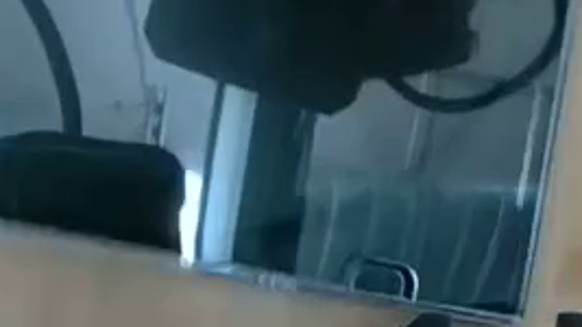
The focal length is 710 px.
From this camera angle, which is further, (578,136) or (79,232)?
(578,136)

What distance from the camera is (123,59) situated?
100 millimetres

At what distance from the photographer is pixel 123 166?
98 millimetres

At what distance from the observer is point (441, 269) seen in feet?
0.357

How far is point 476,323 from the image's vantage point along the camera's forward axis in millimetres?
110

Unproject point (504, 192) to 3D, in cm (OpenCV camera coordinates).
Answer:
(3.5, 0.5, 11.3)

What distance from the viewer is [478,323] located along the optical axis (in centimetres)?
11.0

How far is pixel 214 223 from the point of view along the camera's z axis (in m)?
0.101

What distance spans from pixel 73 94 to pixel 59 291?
0.025m

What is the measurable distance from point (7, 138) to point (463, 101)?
0.211ft

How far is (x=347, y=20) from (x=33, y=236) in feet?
0.172

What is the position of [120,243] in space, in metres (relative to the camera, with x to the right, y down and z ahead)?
(-0.021, 0.011, 0.097)

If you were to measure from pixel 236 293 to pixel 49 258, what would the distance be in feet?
0.077

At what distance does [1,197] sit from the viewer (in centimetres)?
9.4

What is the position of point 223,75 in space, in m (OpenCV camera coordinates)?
(-0.009, -0.012, 0.103)

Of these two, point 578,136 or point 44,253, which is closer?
point 44,253

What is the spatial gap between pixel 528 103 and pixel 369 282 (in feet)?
0.137

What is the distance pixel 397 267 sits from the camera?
0.351 ft

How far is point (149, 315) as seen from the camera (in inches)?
3.84
